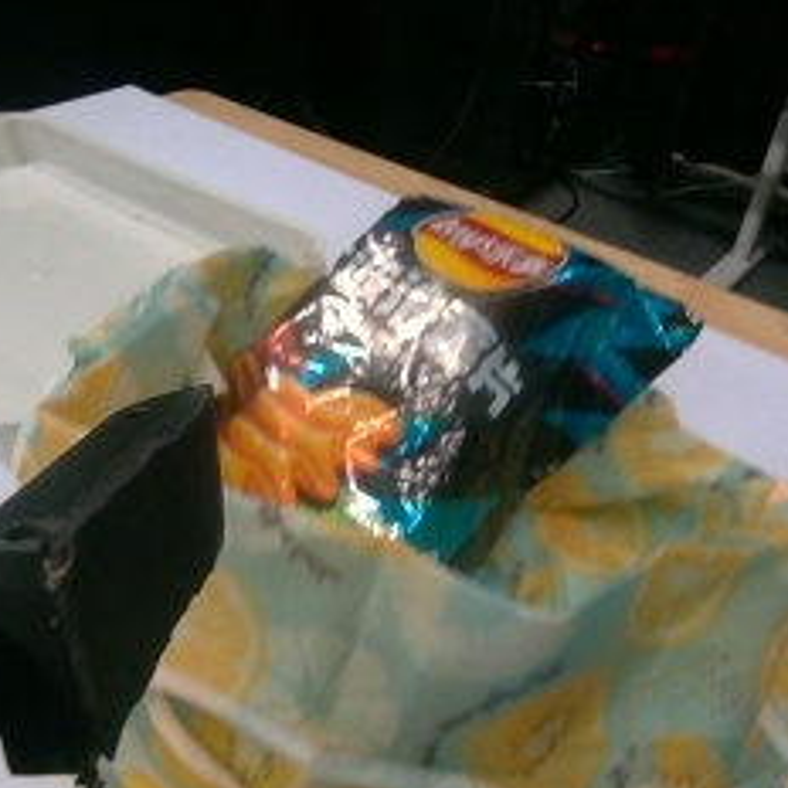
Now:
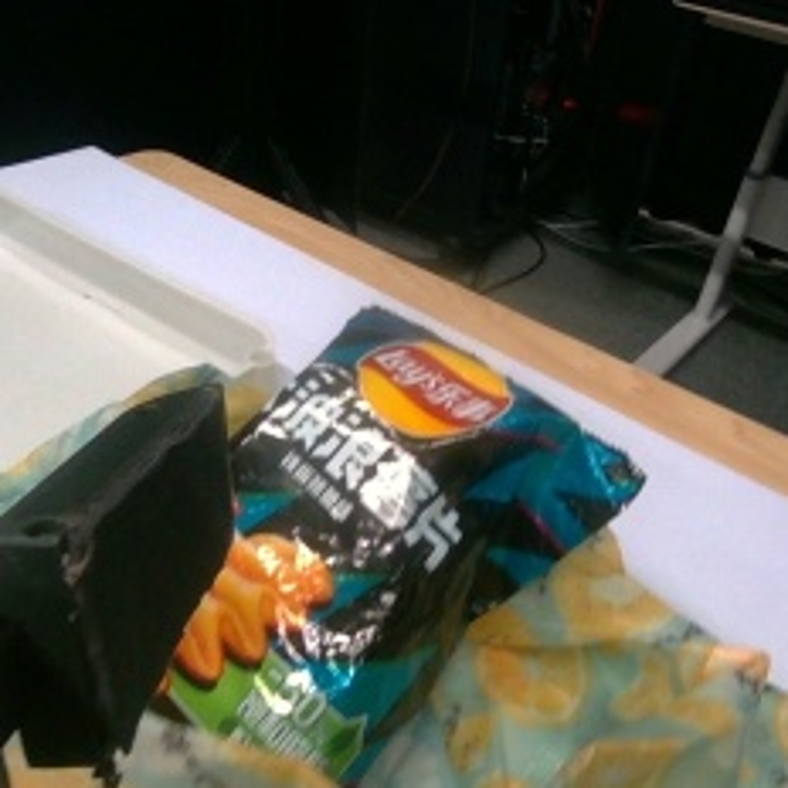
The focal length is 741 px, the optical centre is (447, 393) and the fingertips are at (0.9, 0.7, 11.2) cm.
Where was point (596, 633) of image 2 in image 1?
[656, 480]
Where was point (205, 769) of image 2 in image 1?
[299, 542]
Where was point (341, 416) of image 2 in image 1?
[400, 275]
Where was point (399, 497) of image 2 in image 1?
[460, 346]
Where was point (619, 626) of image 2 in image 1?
[679, 471]
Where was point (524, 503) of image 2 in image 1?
[581, 362]
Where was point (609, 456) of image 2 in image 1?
[665, 307]
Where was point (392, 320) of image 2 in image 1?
[442, 202]
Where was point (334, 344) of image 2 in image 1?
[389, 215]
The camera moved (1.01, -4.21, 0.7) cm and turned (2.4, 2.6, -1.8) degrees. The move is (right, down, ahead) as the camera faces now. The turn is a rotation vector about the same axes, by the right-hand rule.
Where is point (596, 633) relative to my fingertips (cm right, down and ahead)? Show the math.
Same point in image 1: (656, 480)
Lens distortion: small
With the camera's turn undone = (656, 480) rotated by (-2.4, -2.6, 1.8) degrees = (618, 516)
Shift in y = 516 − 633 = -117 px
Pixels from centre = 516 − 393 = 123 px
Depth = (focal length × move down − pixels from centre × move ahead) ÷ shift = (741 × (-4.21) − 123 × 0.7) ÷ (-117) = (-3119.61 − 86.1) ÷ (-117) = -3205.71 ÷ (-117) = 27.4 cm
Right of the camera = (x − centre x) × depth ÷ focal length = (596 − 447) × 27.4 ÷ 741 = 5.5 cm
Down from the camera = (y − centre y) × depth ÷ focal length = (633 − 393) × 27.4 ÷ 741 = 8.9 cm
From the fingertips = (right, down, depth) − fingertips = (5.5, 8.9, 27.4) − (0.9, 0.7, 11.2) = (4.6, 8.2, 16.2) cm
If I closed now, would that point be between the fingertips? no
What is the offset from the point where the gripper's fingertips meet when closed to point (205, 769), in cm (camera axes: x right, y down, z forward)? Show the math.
Same point in image 1: (299, 542)
Lens distortion: small
With the camera's turn undone = (299, 542) rotated by (-2.4, -2.6, 1.8) degrees = (257, 571)
Shift in y = 571 − 769 = -198 px
Pixels from centre = 571 − 393 = 178 px
Depth = (focal length × move down − pixels from centre × move ahead) ÷ shift = (741 × (-4.21) − 178 × 0.7) ÷ (-198) = (-3119.61 − 124.6) ÷ (-198) = -3244.21 ÷ (-198) = 16.4 cm
Right of the camera = (x − centre x) × depth ÷ focal length = (205 − 447) × 16.4 ÷ 741 = -5.4 cm
Down from the camera = (y − centre y) × depth ÷ focal length = (769 − 393) × 16.4 ÷ 741 = 8.3 cm
From the fingertips = (right, down, depth) − fingertips = (-5.4, 8.3, 16.4) − (0.9, 0.7, 11.2) = (-6.3, 7.6, 5.2) cm
If I closed now, would that point be between the fingertips? no
